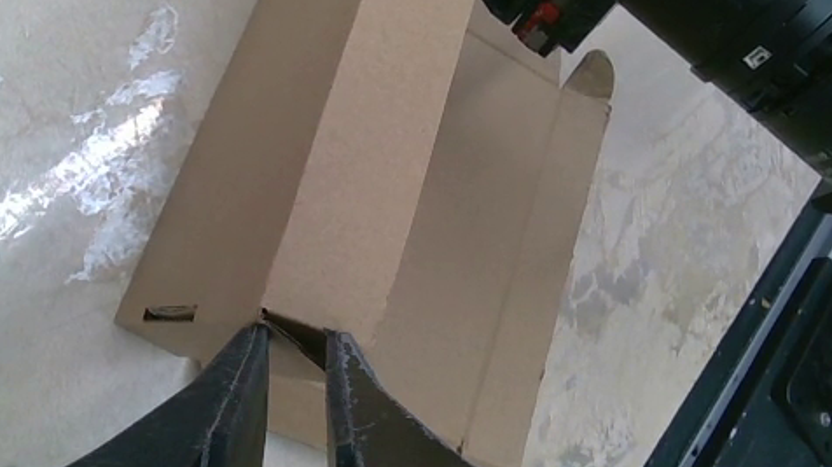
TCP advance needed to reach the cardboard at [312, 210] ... 23 millimetres
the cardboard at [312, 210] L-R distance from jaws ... Right 4 millimetres
